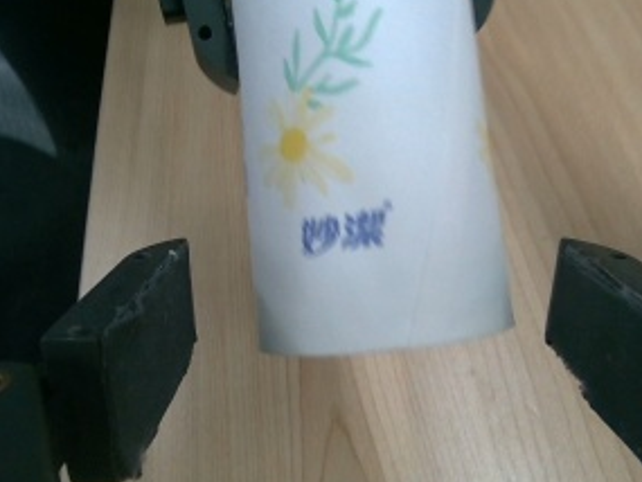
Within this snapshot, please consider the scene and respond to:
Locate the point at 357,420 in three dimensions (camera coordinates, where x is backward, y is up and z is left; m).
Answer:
(-0.182, -0.067, -0.013)

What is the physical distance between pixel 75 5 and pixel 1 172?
0.480 feet

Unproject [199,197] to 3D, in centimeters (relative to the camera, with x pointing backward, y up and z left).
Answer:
(-23.1, 2.1, 5.7)

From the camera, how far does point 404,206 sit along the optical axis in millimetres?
98

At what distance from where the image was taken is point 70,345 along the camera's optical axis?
0.205ft

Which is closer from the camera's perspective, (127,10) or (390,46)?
(390,46)

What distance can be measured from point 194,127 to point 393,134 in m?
0.177

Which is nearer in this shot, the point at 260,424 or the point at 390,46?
the point at 390,46

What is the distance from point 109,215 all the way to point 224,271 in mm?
63

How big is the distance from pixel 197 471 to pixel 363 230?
4.94 inches

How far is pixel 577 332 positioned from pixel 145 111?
0.240 m

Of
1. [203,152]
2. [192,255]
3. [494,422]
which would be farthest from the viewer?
[203,152]

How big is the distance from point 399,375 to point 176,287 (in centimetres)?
12.6

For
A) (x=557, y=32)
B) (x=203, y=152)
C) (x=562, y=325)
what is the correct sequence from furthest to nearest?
(x=557, y=32) > (x=203, y=152) > (x=562, y=325)

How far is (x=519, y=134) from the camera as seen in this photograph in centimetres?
24.9

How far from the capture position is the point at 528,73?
27.1 centimetres

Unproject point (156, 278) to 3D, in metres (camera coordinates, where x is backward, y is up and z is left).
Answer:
(-0.079, -0.006, 0.026)

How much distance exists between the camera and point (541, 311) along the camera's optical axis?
20.3cm

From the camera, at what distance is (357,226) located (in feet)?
0.323

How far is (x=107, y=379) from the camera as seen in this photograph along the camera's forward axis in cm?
6.4

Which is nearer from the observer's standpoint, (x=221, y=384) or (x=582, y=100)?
(x=221, y=384)

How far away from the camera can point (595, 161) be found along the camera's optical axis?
24.1 centimetres

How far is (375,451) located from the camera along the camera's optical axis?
0.177m
